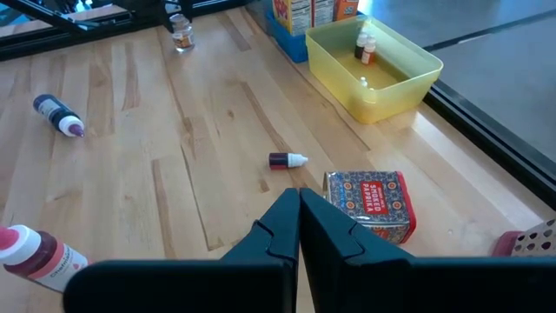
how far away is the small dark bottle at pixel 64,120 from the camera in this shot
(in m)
0.396 m.

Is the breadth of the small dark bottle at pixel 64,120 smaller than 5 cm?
Yes.

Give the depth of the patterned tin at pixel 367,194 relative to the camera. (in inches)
11.1 in.

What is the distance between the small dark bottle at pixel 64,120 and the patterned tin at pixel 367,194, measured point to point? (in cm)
41.7 cm.

